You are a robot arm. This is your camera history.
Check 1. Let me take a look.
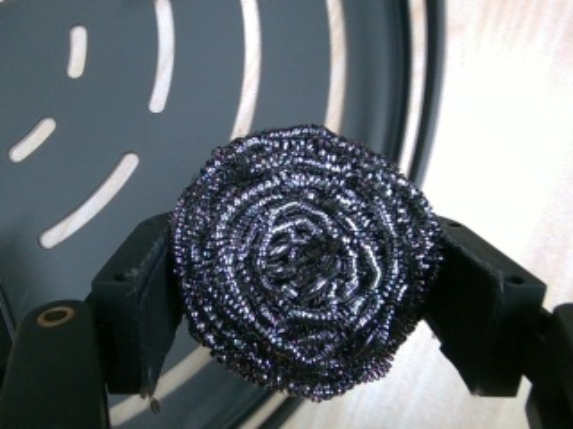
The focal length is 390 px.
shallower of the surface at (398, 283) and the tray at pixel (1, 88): the surface at (398, 283)
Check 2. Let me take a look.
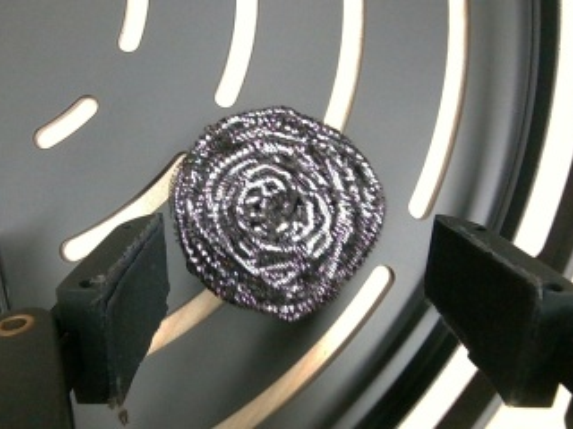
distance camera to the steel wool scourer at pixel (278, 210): 9.9 cm
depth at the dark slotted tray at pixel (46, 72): 13.6 cm
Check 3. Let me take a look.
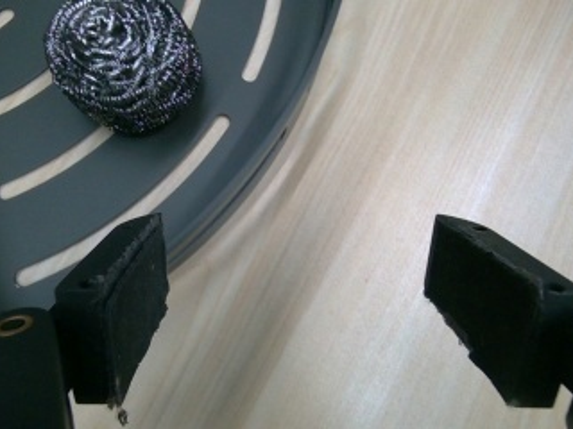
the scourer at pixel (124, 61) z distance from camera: 14.2 cm
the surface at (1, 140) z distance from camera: 17.3 cm
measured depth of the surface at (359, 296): 17.5 cm
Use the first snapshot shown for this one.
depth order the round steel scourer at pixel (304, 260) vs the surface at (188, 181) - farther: the surface at (188, 181)
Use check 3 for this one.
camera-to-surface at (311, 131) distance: 18.8 cm
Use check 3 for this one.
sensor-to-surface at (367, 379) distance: 16.8 cm
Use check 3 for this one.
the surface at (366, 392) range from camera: 16.7 cm
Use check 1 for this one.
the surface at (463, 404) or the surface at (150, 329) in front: the surface at (150, 329)
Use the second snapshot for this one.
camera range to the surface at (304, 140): 10.3 cm
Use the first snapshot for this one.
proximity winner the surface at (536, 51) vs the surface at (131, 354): the surface at (131, 354)
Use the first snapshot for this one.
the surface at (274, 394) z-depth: 16.7 cm
